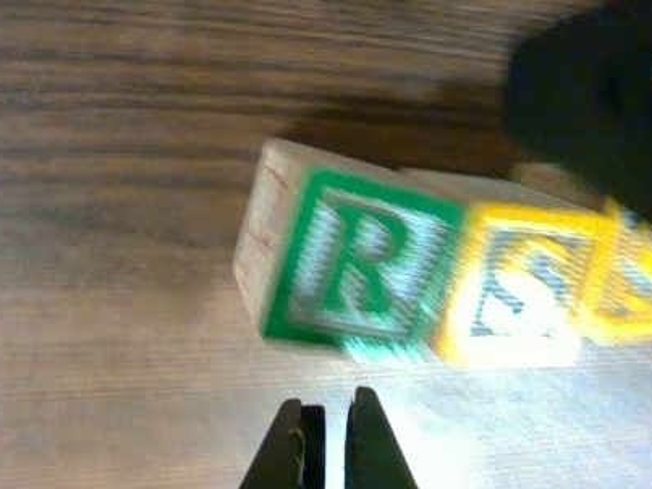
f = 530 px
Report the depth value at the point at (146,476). That's 122 mm.
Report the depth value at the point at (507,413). That's 148 mm.
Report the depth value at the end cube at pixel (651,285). That's 106 mm.
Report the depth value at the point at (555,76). That's 70 mm.
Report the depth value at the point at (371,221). That's 84 mm.
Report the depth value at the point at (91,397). That's 112 mm.
